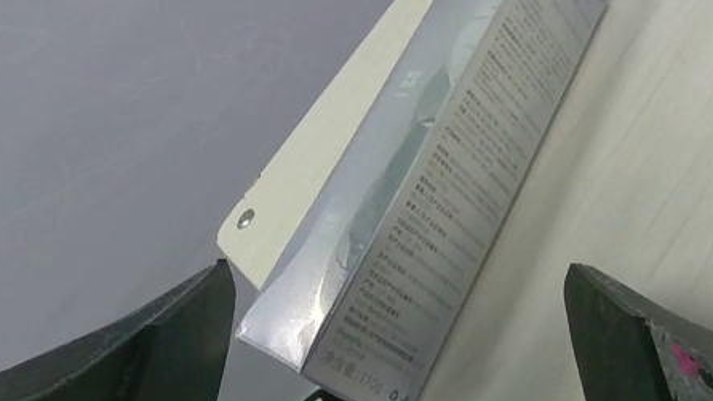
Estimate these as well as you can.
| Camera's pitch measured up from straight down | 57 degrees |
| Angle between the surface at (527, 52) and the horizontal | 89 degrees |
